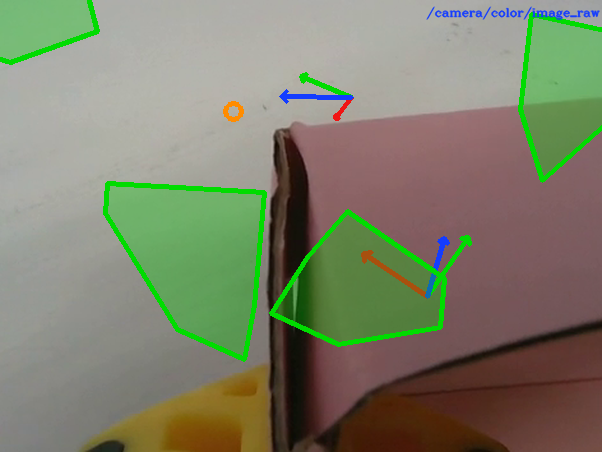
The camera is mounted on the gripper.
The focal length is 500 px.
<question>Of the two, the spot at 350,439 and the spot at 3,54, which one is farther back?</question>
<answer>The spot at 3,54, by depth.</answer>
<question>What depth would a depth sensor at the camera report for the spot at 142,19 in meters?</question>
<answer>Roughly 0.264 meters.</answer>
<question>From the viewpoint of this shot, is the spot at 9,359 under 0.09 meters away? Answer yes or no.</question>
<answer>no</answer>
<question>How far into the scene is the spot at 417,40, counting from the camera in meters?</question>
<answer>About 0.241 meters from the camera.</answer>
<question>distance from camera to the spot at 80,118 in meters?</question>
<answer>Roughly 0.220 meters from the viewpoint.</answer>
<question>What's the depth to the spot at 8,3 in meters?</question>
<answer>Close to 0.281 meters.</answer>
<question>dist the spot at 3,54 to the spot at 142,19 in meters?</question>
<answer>Looks like 0.073 meters.</answer>
